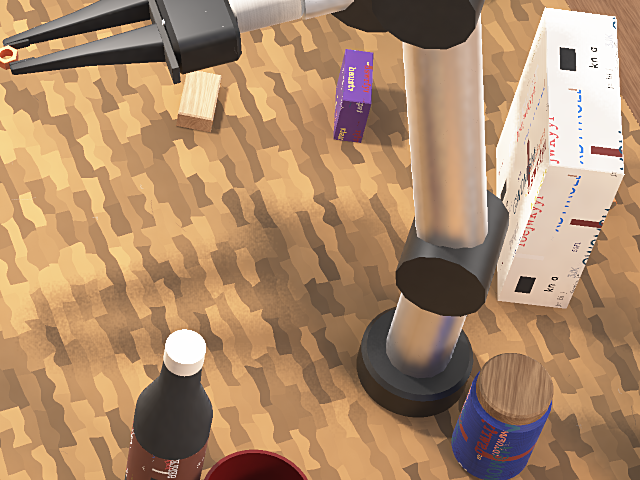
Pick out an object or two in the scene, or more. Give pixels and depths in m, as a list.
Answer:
- bottle [172,416]: 1.648 m
- box [559,157]: 1.798 m

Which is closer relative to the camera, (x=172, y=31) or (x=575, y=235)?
(x=172, y=31)

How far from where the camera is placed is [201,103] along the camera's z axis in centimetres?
201.0

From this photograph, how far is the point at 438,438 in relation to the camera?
6.114 ft

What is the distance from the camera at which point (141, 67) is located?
205.1 centimetres

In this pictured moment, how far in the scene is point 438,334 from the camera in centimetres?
180.0

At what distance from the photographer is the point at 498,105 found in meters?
2.088

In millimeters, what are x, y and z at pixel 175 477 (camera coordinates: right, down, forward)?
(-113, 185, 1706)

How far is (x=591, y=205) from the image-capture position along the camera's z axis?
72.21 inches

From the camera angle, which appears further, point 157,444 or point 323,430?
point 323,430

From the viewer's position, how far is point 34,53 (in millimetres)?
2042

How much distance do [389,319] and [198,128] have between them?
0.903ft

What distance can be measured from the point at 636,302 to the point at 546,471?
0.674 feet

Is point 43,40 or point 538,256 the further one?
point 538,256

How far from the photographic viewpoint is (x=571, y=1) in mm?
3432

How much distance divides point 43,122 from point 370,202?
30.8cm

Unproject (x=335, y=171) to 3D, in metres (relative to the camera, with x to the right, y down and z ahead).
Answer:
(0.014, -0.063, 2.013)

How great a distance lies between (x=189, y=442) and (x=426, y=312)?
0.776ft
